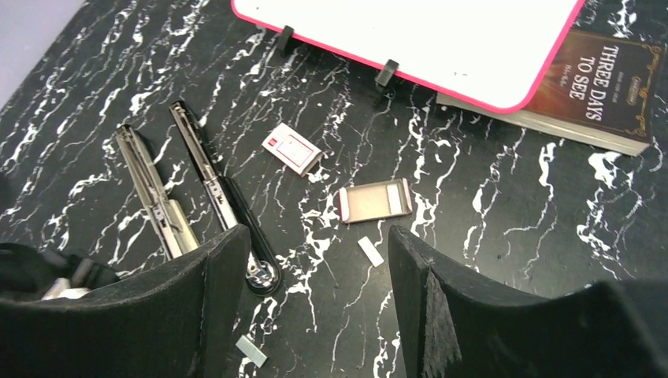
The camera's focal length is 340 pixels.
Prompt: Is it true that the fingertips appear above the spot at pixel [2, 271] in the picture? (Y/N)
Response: Y

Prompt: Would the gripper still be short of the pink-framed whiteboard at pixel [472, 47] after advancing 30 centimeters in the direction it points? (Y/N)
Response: N

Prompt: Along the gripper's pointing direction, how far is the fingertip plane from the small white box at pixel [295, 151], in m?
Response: 0.220 meters

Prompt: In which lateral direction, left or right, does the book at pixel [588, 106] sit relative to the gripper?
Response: Right

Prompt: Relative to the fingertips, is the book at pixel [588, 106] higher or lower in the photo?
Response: Higher

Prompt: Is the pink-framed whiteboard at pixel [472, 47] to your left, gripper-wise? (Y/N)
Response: N

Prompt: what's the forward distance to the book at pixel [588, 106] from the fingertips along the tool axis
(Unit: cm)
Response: 21.4 centimeters

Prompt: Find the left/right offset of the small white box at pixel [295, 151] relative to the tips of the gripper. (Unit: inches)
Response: Left 1.4 inches

